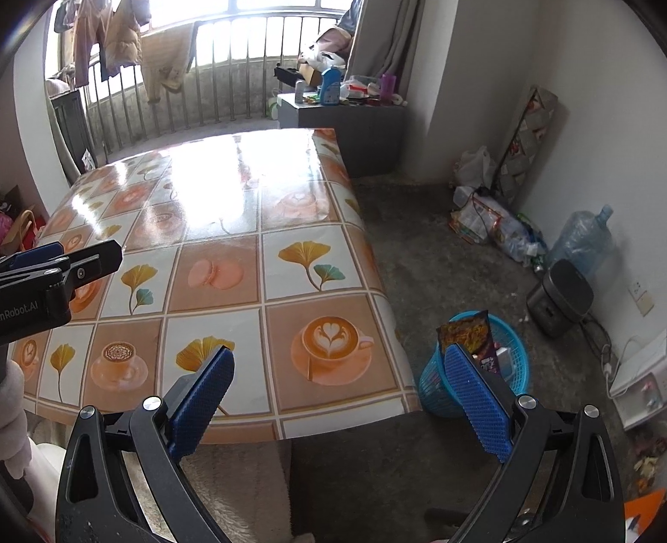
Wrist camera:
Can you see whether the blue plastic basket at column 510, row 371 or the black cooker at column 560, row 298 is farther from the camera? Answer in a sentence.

The black cooker is deeper.

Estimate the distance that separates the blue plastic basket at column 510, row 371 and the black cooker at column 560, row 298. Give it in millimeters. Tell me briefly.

~426 mm

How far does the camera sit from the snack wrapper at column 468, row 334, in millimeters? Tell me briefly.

501 mm from the camera.

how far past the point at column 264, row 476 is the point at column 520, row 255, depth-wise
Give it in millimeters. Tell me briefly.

Roughly 790 mm farther from the camera.

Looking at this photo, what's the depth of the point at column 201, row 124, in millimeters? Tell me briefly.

Roughly 1910 mm.

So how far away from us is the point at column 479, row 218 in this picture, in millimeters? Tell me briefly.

About 1075 mm from the camera.

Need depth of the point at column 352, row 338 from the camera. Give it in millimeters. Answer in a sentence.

The camera is 205 mm from the point at column 352, row 338.

